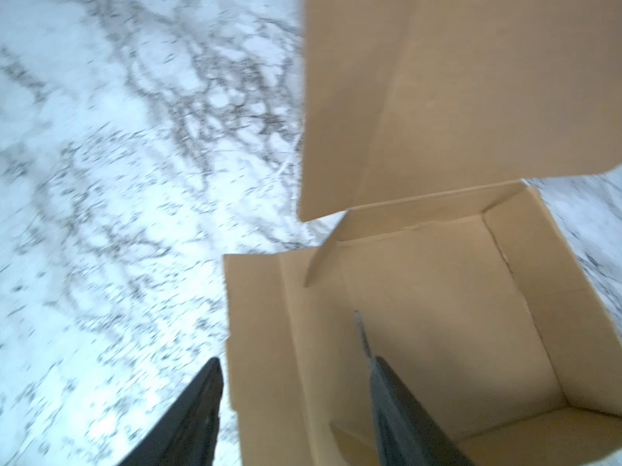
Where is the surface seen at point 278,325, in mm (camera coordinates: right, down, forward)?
(-26, 67, 205)

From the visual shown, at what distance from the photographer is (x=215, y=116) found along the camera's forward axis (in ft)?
0.91

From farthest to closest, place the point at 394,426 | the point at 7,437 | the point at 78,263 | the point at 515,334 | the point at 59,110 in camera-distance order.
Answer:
1. the point at 59,110
2. the point at 515,334
3. the point at 78,263
4. the point at 7,437
5. the point at 394,426

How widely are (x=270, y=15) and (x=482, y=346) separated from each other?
0.45 meters

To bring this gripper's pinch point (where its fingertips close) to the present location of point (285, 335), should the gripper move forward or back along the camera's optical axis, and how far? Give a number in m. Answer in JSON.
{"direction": "forward", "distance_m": 0.107}

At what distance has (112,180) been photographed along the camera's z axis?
0.768 ft

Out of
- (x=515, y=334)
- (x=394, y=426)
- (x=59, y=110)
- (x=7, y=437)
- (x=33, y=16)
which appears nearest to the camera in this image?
(x=394, y=426)

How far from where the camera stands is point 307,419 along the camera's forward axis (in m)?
0.18

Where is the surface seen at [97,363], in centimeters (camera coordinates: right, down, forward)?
(-15.1, 8.6, 18.0)

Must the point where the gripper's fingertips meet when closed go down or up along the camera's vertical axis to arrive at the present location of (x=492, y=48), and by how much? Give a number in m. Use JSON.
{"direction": "up", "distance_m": 0.101}

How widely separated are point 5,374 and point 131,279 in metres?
0.09

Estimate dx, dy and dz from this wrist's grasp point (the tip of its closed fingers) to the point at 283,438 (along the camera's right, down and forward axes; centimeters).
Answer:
(-1.5, 7.9, 8.0)

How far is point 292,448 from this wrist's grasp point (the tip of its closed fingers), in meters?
0.12

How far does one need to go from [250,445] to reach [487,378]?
0.18 m

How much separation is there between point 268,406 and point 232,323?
5.8 cm

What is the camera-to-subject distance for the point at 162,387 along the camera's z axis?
7.09 inches

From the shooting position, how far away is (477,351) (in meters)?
0.22

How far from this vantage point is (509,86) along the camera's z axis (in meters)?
0.10

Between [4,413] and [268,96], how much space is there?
0.33 meters

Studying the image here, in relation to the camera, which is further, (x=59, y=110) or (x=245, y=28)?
(x=245, y=28)

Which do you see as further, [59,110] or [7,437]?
[59,110]

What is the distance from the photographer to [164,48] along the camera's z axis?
1.013ft

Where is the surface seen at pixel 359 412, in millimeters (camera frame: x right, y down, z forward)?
(34, 119, 191)

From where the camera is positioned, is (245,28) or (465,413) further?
(245,28)

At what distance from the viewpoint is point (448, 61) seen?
81mm

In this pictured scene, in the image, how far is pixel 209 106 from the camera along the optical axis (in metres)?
0.28

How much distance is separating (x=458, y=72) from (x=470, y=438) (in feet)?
0.73
